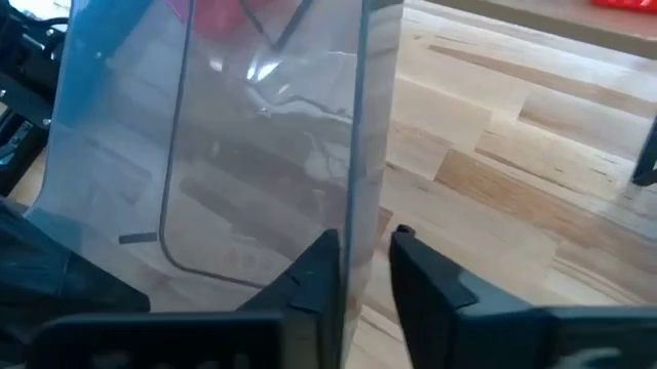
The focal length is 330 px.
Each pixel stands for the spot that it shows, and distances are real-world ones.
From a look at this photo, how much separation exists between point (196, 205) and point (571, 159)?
0.383 metres

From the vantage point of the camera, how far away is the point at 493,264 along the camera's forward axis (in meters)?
0.289

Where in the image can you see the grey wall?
[257,133]

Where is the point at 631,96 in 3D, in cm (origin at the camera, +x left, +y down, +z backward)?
(-27.5, -8.2, -30.5)

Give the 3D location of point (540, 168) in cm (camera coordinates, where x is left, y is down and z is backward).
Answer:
(-18.9, -1.5, -30.5)

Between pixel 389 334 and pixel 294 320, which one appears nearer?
pixel 294 320

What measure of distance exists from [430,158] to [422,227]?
0.229 ft

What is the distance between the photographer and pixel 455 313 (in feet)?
0.197

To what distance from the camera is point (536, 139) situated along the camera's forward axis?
0.313 metres

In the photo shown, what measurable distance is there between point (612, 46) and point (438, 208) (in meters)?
0.174

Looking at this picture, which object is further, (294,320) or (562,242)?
(562,242)

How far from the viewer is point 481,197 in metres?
0.309

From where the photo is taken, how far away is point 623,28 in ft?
0.575

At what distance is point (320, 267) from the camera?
77 mm

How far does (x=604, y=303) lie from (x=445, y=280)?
28.0cm

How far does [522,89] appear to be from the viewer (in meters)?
0.331

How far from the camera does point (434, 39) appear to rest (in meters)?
0.372

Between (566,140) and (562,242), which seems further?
(566,140)
